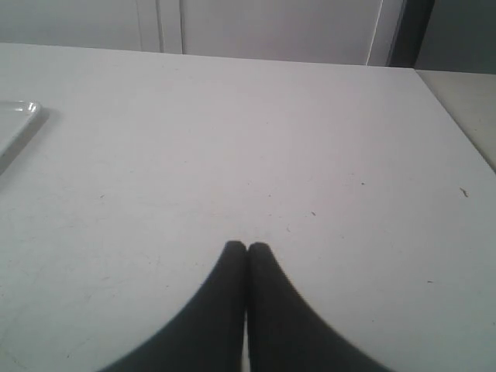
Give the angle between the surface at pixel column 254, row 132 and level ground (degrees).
0
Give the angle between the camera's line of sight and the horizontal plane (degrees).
39
